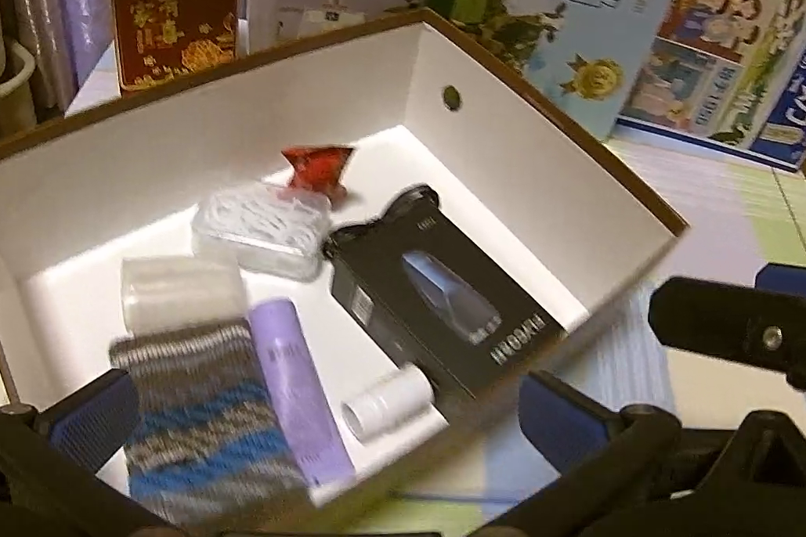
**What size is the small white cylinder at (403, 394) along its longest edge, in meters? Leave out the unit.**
0.051

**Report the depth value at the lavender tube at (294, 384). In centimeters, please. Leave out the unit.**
31.8

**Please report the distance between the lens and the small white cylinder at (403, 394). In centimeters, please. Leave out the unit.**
31.4

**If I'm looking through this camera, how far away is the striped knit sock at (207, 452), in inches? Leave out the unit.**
11.1

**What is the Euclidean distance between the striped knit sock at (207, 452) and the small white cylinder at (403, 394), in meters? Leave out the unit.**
0.111

